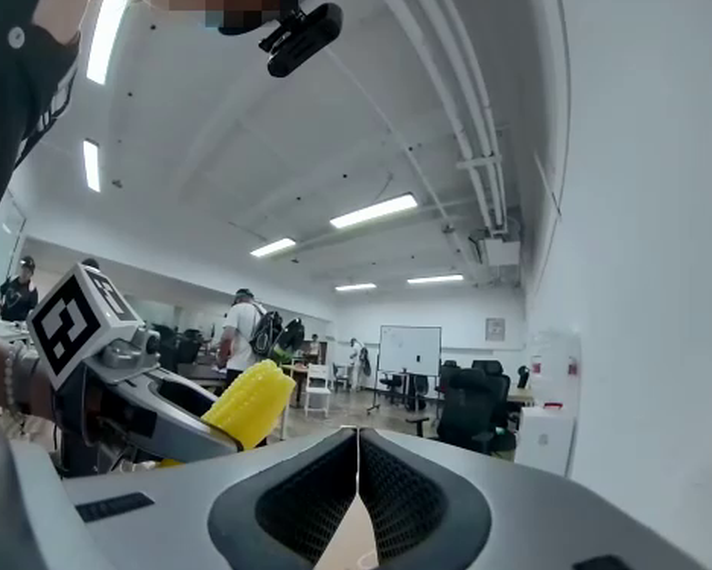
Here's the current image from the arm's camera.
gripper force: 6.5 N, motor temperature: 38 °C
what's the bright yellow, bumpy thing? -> a corn cob
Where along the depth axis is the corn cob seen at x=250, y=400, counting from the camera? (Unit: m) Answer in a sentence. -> It's about 0.15 m away.
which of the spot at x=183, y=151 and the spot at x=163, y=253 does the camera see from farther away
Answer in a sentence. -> The spot at x=163, y=253 is more distant.
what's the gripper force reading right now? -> 6.5 N
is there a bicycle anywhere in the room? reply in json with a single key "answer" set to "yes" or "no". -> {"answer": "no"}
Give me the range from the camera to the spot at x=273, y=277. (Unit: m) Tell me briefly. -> 5.52 m.
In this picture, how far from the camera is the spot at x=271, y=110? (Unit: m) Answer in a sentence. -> It's about 2.33 m away.
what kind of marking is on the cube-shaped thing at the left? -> a black and white square tag pattern
